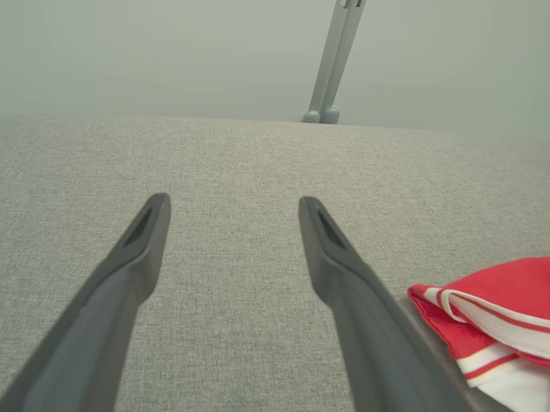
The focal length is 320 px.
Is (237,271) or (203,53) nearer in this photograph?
(237,271)

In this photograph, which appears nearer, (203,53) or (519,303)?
(519,303)

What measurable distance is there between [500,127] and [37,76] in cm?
113.1

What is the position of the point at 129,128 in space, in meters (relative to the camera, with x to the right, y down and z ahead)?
(-0.172, -0.093, 0.355)

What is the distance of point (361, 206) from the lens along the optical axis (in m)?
0.307

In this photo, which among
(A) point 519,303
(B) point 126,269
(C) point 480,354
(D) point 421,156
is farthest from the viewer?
(D) point 421,156

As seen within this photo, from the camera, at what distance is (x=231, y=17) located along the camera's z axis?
0.587 meters

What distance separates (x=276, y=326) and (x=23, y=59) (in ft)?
2.226

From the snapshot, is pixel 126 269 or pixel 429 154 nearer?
pixel 126 269

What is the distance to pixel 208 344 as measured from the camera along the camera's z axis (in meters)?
0.193

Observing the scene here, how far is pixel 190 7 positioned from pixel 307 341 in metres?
0.599

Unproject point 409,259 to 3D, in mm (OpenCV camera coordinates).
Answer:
(104, 41, 271)

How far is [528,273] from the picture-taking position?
26.2 centimetres

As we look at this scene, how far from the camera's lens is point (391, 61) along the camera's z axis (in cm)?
72.8

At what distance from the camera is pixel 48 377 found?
5.3cm

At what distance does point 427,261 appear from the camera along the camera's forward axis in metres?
0.273

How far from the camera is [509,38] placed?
75.1 centimetres

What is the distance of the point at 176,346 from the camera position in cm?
18.7

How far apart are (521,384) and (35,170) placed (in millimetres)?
406

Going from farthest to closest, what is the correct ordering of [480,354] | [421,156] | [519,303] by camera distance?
1. [421,156]
2. [519,303]
3. [480,354]

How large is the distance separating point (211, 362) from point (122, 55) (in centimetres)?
60.9

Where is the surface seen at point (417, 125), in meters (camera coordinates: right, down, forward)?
(0.358, -0.206, 0.861)

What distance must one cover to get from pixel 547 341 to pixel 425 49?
0.690m
